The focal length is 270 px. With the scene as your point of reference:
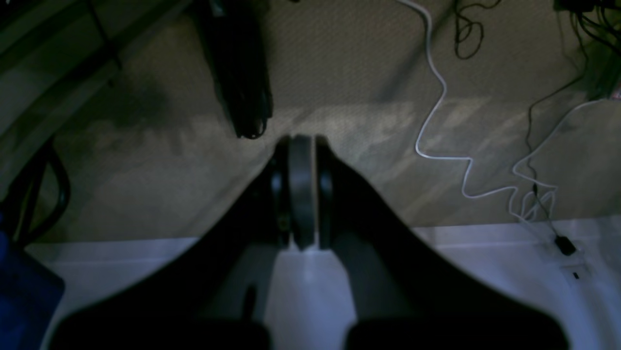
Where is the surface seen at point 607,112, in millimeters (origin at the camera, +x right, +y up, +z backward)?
(913, 196, -802)

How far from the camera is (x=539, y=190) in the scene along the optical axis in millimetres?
1041

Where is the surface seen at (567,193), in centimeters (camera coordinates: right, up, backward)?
(104.5, -7.3, -106.7)

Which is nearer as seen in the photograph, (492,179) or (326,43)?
(326,43)

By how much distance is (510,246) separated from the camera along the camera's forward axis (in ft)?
3.790

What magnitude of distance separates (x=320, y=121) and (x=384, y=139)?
20.9 cm

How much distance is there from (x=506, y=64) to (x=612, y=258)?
1.128 metres

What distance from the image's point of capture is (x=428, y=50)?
62.1cm

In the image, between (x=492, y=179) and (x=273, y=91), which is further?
(x=492, y=179)

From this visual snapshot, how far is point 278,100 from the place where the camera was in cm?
69.2

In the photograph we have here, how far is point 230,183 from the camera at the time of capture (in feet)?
2.967

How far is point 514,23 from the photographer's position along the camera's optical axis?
1.950 feet

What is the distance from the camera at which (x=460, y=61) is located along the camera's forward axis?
0.646 metres

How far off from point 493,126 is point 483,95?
13.7 centimetres

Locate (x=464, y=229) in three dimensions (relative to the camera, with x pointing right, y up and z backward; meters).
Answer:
(0.685, -0.239, -1.186)

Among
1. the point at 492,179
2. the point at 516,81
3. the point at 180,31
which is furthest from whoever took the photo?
the point at 492,179

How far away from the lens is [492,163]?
0.917 meters

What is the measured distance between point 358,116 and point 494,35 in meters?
0.359

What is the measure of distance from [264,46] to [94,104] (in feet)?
1.502

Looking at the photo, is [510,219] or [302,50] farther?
[510,219]

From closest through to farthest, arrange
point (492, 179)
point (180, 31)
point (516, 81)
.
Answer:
1. point (180, 31)
2. point (516, 81)
3. point (492, 179)

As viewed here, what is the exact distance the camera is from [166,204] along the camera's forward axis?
952mm

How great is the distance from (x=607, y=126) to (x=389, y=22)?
851mm
